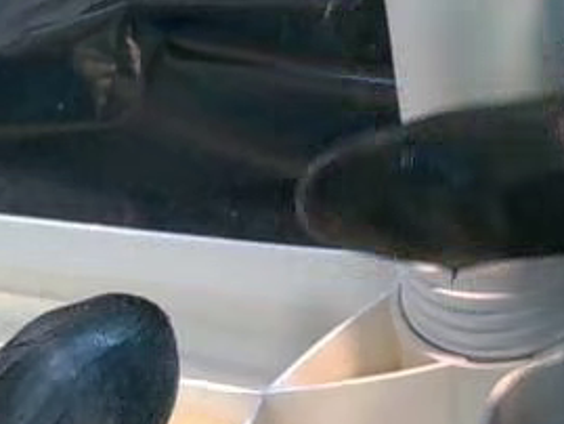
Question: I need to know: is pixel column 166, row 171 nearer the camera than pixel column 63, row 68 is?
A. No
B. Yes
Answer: B

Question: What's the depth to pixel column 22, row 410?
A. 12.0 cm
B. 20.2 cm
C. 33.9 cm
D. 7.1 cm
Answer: D

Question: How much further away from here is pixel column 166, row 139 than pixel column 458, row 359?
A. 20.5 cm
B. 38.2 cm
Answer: A

